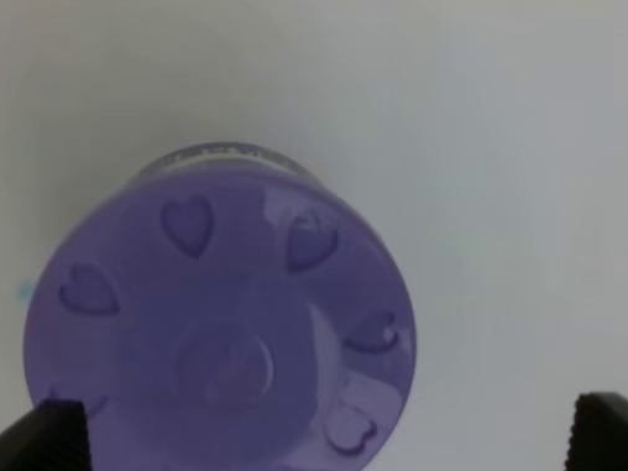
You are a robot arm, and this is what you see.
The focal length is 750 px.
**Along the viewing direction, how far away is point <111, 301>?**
128 millimetres

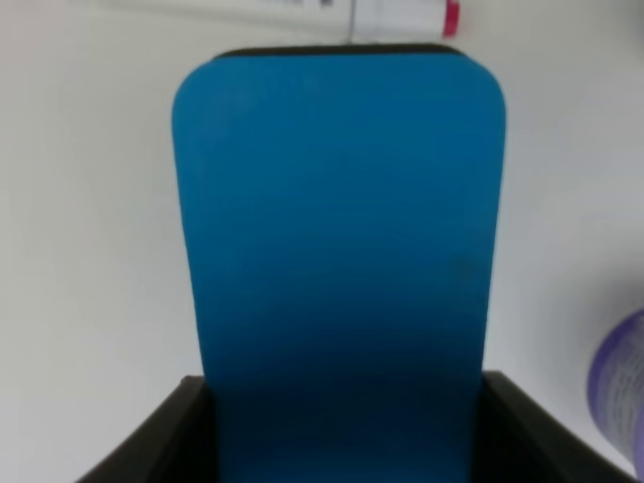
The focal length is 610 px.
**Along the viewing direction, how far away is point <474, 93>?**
103 millimetres

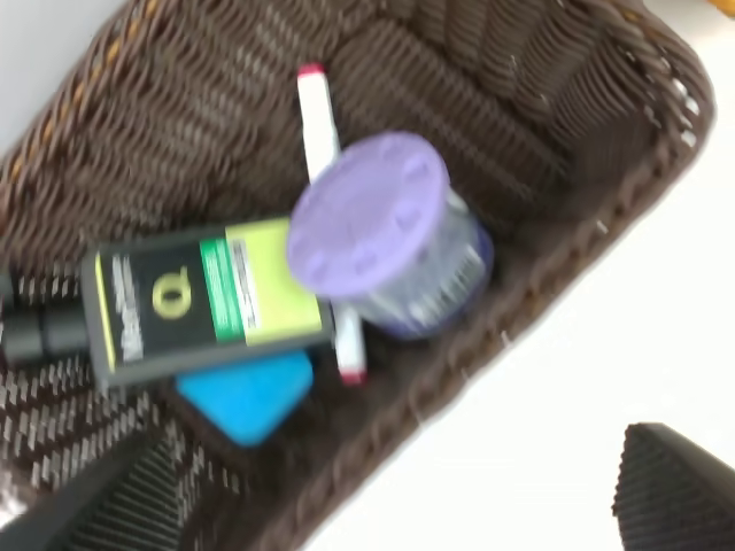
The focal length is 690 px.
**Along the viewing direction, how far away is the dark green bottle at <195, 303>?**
278 millimetres

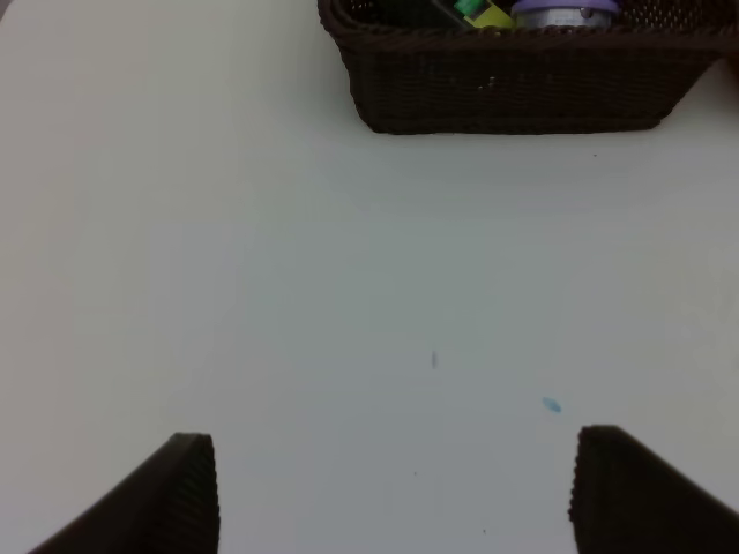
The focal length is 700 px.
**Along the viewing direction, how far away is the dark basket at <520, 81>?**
493 millimetres

